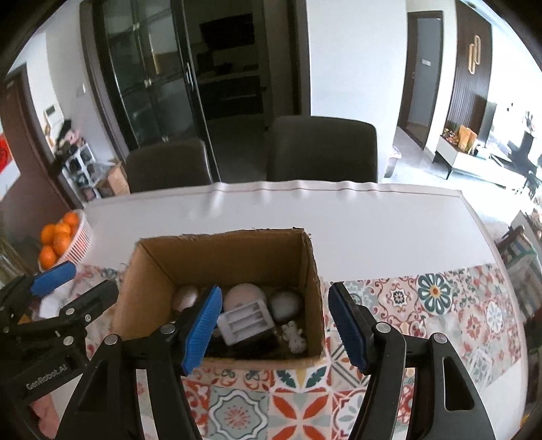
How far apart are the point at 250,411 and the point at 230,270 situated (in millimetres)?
227

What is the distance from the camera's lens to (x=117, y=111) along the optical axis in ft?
3.674

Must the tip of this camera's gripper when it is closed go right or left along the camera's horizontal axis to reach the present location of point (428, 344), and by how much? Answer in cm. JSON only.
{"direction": "right", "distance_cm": 6.6}

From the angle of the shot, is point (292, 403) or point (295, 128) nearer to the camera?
point (292, 403)

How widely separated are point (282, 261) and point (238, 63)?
11.204 ft

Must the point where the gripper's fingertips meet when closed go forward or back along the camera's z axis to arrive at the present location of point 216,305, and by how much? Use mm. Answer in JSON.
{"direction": "back", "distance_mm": 19}

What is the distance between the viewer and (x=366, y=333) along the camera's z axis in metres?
0.074

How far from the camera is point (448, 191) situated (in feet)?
1.656

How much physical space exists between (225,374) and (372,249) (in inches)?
14.20

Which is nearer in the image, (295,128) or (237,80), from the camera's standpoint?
(295,128)

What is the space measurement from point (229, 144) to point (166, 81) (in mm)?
1324

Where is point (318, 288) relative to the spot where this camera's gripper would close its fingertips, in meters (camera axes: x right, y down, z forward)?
(0.042, 0.017, 0.063)

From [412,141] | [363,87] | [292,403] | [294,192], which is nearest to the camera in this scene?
[292,403]

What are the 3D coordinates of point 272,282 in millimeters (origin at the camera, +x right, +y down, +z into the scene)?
(-3, 82, 340)

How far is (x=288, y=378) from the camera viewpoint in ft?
0.853

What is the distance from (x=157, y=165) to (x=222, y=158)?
5.336 ft

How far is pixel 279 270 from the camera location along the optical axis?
31.1 centimetres

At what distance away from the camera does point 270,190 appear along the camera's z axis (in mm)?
544

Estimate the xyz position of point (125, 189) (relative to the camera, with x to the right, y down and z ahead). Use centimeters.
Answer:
(-137.1, -40.6, 153.6)

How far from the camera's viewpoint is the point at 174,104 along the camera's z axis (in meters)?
1.188

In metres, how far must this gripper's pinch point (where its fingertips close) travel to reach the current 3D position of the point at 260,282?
0.216

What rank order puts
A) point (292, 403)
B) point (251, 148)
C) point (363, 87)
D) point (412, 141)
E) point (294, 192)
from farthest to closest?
point (412, 141)
point (251, 148)
point (363, 87)
point (294, 192)
point (292, 403)

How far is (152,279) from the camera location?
27.9cm

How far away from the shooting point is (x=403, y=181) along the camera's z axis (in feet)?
5.737

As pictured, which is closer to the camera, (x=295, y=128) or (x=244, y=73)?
(x=295, y=128)

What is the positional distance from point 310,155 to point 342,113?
0.742m

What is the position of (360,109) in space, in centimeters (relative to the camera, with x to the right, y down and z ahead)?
(55.3, -79.0, 107.8)
